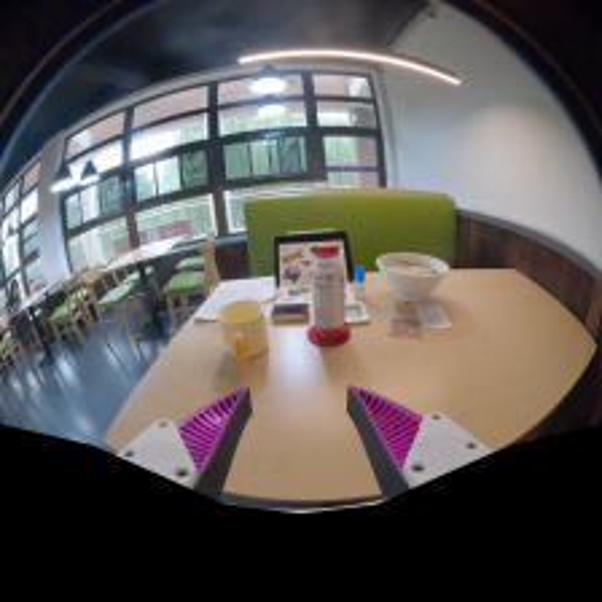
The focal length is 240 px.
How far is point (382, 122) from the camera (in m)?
2.163
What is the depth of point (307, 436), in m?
0.260
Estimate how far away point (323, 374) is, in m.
0.364
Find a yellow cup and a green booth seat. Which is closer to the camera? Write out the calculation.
Yellow cup: pixel (245, 329), depth ≈ 39.2 cm
Green booth seat: pixel (350, 221), depth ≈ 120.7 cm
Compare the depths: 39.2 < 120.7
Answer: yellow cup
